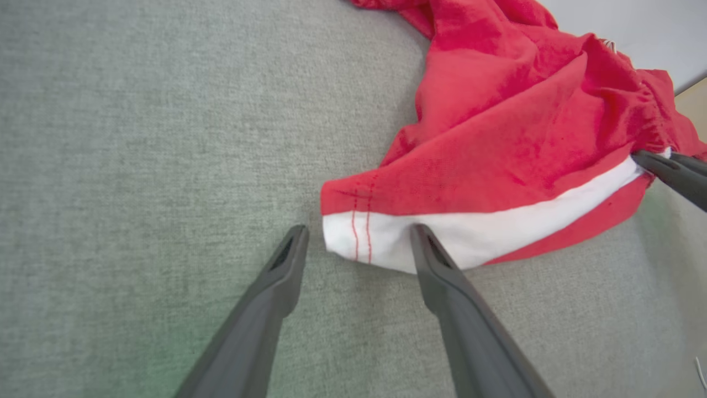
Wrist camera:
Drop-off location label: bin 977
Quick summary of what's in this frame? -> A crumpled red and white piece of fabric, probably a garment, lies on a grey-green surface with two dark gripper fingers at the bottom and another dark tool touching the fabric at the right.
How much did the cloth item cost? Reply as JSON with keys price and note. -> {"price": null, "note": "can't tell the price from a photo"}
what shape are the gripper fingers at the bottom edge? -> Long and tapered with blunt tips
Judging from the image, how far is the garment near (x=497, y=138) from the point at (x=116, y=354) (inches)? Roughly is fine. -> Estimated: 6 inches.
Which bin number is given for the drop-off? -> The drop-off is bin 977.
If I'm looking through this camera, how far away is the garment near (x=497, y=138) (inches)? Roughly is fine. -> About 5 inches.
